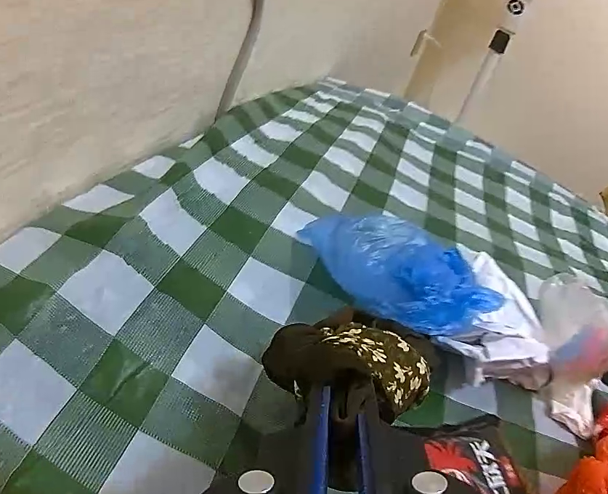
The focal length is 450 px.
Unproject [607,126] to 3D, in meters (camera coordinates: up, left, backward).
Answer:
(0.452, -1.046, -1.268)

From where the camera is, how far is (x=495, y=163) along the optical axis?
48.9cm

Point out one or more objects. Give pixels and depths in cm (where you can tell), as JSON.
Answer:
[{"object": "dark floral cloth", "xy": [355, 365], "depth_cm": 12.6}, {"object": "green checked worktop", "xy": [17, 377], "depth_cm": 13.5}, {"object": "black packet", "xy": [479, 467], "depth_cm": 17.3}, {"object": "clear bag", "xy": [583, 318]}, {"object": "blue plastic bag", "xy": [394, 274], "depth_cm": 21.1}]

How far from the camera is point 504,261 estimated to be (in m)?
0.33

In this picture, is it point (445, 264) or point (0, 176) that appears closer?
point (0, 176)

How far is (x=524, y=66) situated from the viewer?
4.217ft

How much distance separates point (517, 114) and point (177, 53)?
1422 mm

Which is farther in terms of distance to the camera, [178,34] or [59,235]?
[178,34]

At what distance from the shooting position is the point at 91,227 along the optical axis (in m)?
0.20

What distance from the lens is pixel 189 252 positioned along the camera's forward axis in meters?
0.22

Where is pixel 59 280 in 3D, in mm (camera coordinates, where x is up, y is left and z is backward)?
(-12, 104, -169)

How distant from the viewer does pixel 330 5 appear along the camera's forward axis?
45.5 centimetres

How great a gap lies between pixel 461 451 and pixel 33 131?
9.97 inches

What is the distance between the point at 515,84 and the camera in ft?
4.37

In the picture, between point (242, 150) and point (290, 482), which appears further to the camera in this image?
point (242, 150)

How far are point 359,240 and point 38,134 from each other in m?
0.18

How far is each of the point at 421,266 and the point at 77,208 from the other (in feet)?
0.61

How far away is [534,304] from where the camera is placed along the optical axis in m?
0.29
